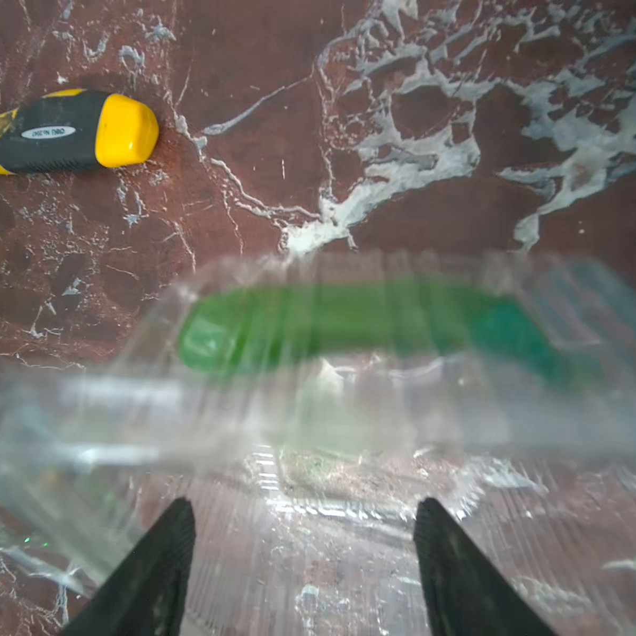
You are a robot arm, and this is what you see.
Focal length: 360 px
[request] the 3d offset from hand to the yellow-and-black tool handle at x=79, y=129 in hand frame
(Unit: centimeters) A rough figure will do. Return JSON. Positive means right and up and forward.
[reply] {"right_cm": -11, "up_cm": 8, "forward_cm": 14}
